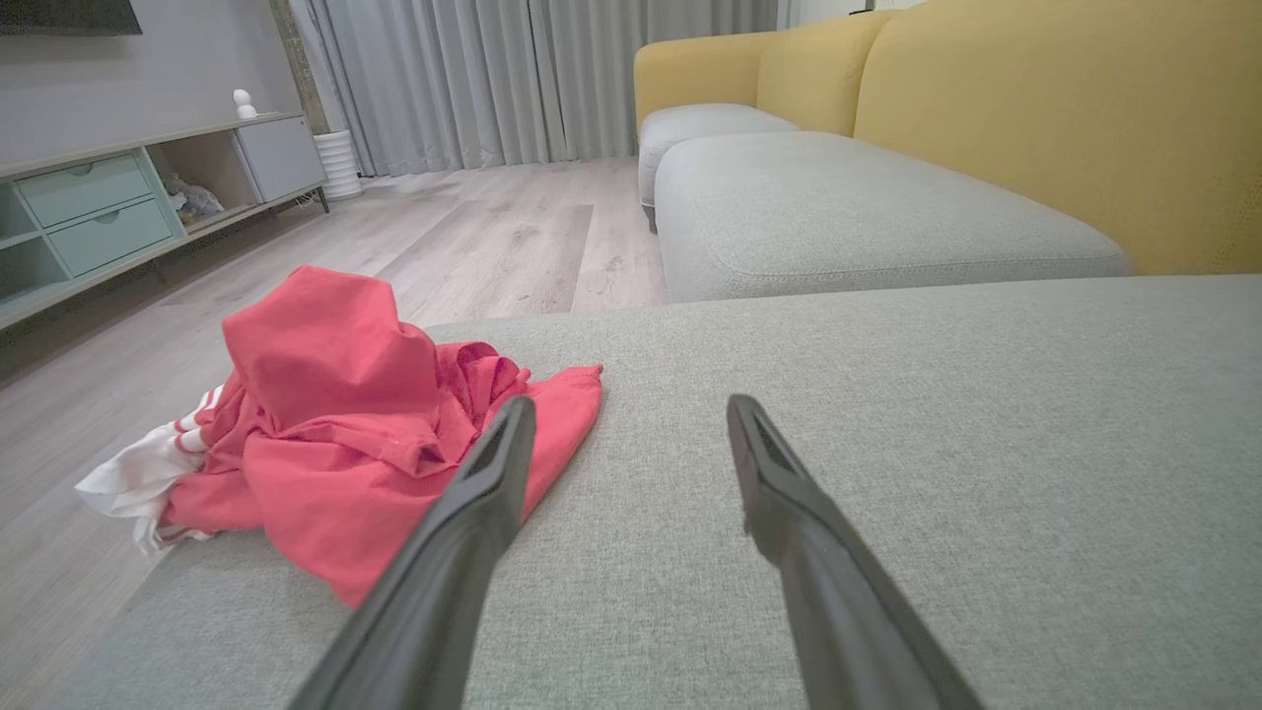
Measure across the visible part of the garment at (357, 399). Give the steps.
Real size ≈ 12.8 cm
Opposite edges: (294, 562), (394, 305)
Apparent size = √((394 - 294)² + (562 - 305)²) = 276 px
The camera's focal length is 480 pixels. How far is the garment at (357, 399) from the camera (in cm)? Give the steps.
Depth = focal length · real size / apparent size = 480 · 12.8 / 276 = 22.3 cm
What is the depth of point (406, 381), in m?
0.246
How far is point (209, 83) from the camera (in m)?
2.173
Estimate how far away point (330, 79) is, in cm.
315.1
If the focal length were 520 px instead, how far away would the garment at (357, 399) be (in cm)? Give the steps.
Depth = focal length · real size / apparent size = 520 · 12.8 / 276 = 24.1 cm
